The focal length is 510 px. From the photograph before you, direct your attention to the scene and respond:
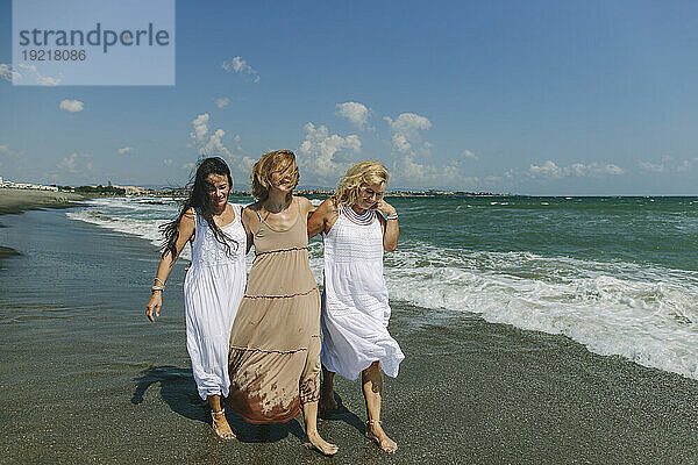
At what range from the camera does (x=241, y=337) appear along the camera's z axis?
3.29 m

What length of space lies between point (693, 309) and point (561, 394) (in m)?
4.16

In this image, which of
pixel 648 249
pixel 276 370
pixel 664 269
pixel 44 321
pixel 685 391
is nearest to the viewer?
pixel 276 370

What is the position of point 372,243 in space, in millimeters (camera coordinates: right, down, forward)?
(167, 77, 3582)

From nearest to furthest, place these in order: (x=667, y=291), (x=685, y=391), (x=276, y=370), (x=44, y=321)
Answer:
1. (x=276, y=370)
2. (x=685, y=391)
3. (x=44, y=321)
4. (x=667, y=291)

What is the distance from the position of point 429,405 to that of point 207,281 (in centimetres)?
197

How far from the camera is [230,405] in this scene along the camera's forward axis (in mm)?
3361

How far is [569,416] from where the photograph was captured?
3840mm

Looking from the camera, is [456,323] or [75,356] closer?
[75,356]

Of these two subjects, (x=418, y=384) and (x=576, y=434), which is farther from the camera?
(x=418, y=384)

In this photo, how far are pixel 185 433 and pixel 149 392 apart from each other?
82 centimetres

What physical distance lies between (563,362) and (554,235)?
54.3ft

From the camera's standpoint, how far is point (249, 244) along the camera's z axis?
11.2 ft

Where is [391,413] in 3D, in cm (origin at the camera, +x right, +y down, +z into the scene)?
(32, 135, 383)

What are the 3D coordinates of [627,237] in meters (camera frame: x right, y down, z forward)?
(10.64, 0.20, 19.55)

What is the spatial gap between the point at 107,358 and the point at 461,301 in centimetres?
489

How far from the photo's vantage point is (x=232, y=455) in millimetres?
3139

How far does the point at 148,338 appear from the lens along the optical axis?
5.41 meters

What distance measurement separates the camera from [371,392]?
346 centimetres

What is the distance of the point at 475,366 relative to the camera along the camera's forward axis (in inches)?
193

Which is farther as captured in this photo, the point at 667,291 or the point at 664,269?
the point at 664,269

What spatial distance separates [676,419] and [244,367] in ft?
10.5

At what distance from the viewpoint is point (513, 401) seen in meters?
4.09
